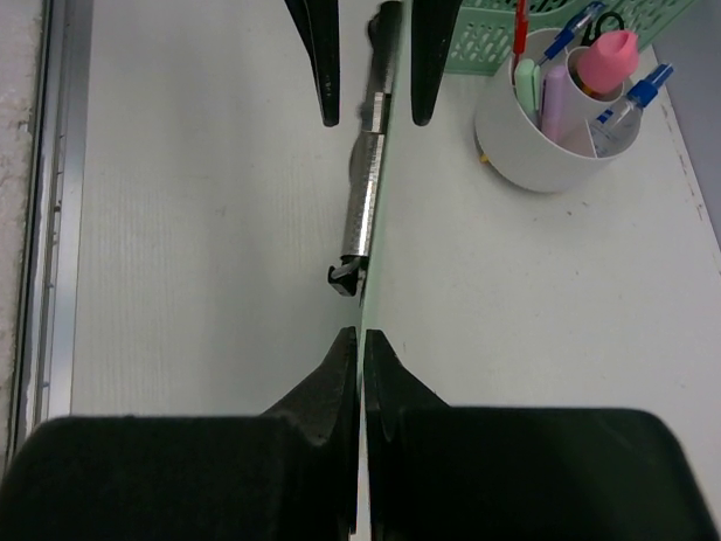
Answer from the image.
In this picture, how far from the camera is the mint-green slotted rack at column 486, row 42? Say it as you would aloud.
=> Four hundred ninety-two millimetres
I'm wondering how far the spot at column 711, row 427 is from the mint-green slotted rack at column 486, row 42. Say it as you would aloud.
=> Four hundred seventy-two millimetres
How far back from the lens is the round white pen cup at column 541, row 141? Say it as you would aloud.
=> Four hundred sixteen millimetres
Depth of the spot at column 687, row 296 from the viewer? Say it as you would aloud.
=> Five hundred nineteen millimetres
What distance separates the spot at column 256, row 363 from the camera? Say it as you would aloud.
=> Three hundred eighty-six millimetres
